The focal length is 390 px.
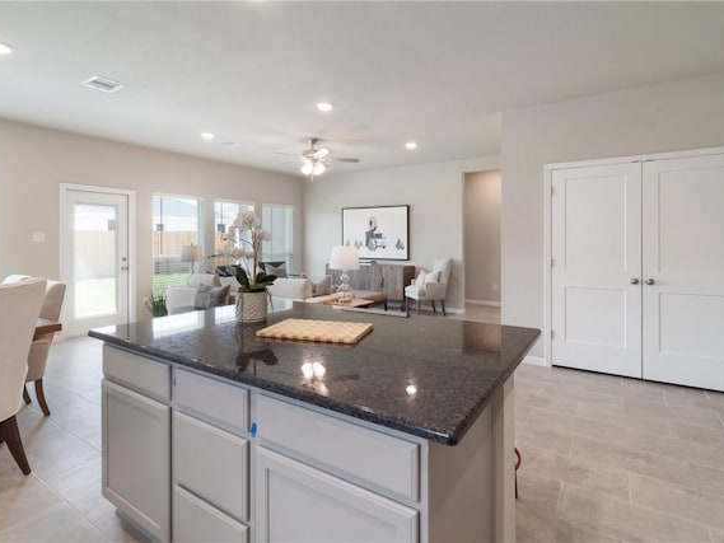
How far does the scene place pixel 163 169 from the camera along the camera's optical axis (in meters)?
6.30

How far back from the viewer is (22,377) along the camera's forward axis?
2.16 metres

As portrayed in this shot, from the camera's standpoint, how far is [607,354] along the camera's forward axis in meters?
3.68

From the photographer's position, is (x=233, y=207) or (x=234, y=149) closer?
(x=234, y=149)

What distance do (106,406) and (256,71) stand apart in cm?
275

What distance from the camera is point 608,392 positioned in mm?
3293

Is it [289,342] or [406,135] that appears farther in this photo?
[406,135]

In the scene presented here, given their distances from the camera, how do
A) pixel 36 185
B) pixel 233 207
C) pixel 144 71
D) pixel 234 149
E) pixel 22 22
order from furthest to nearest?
pixel 233 207, pixel 234 149, pixel 36 185, pixel 144 71, pixel 22 22

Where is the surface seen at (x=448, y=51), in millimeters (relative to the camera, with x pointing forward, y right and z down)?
(2890, 646, -1635)

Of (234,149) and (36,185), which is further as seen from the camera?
(234,149)

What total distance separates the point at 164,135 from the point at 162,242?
1.83 meters

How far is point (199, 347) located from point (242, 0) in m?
2.06

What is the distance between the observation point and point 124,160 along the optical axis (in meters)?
5.82

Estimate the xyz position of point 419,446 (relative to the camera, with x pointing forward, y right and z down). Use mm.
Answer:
(903, 134, 407)

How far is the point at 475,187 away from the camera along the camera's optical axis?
314 inches

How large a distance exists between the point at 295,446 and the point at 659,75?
4.06 meters

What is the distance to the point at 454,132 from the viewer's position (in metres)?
5.12

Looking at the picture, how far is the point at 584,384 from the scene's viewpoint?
136 inches

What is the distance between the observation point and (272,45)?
2850 mm

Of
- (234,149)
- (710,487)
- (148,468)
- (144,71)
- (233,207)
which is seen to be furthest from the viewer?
(233,207)

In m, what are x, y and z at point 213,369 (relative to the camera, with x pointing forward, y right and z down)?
(1.29, -0.48, 0.32)

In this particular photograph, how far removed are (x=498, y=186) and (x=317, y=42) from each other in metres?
5.98

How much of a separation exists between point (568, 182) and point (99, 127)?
18.1 ft
